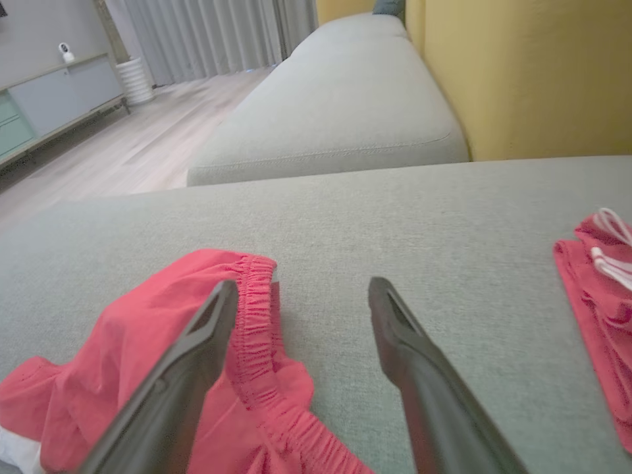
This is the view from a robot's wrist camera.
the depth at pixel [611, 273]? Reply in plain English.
The range from the camera to pixel [611, 273] is 0.209 meters.
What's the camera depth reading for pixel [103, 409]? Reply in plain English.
The depth at pixel [103, 409] is 0.160 meters.
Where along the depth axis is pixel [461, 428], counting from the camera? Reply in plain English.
Pixel [461, 428] lies at roughly 0.060 meters from the camera.
